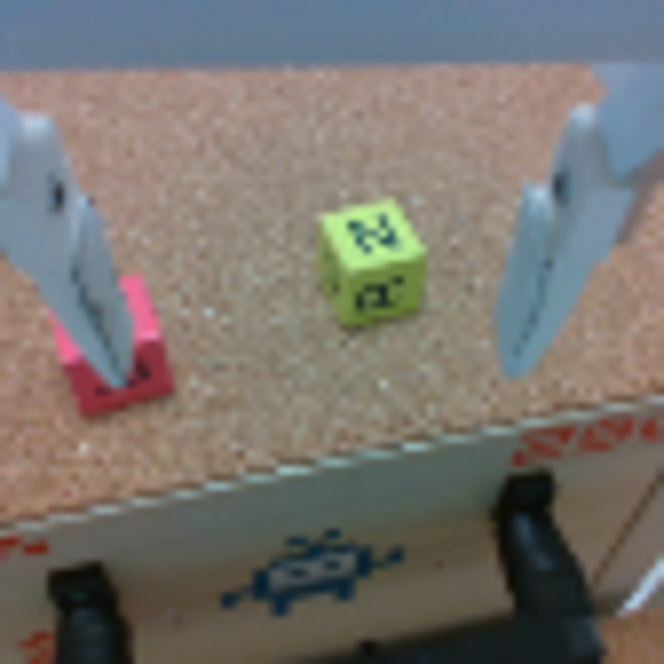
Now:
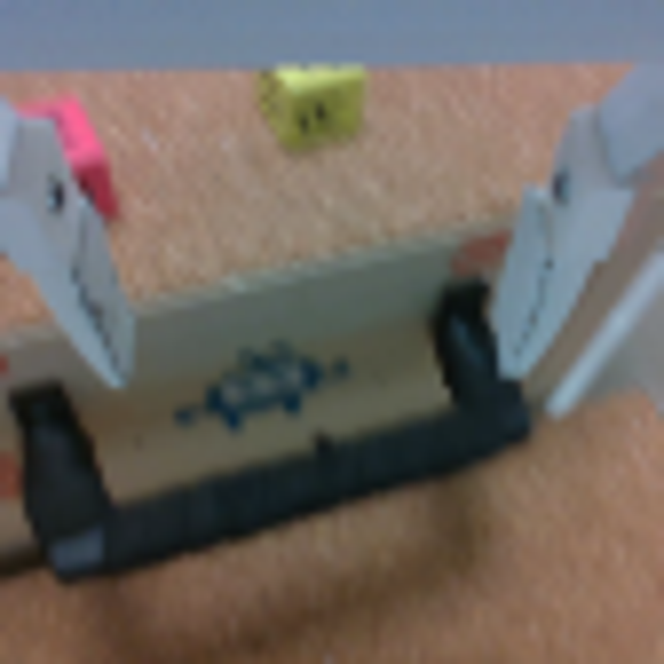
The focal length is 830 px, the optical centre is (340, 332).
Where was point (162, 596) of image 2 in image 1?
out of view
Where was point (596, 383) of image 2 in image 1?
out of view
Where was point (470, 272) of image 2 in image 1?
[533, 464]
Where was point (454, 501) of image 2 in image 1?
out of view
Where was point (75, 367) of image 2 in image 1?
[114, 548]
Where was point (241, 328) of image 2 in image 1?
[289, 513]
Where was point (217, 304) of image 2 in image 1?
[265, 489]
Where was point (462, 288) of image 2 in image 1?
[527, 480]
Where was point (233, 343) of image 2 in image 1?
[280, 528]
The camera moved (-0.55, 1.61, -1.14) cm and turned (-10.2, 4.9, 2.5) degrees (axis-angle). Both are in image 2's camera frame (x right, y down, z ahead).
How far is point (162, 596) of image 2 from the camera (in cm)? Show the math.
Match in image 1: out of view, so can't triangulate
Depth ≈ 47.7 cm
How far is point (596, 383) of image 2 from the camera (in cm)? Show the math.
Match in image 1: out of view, so can't triangulate
Depth ≈ 60.2 cm
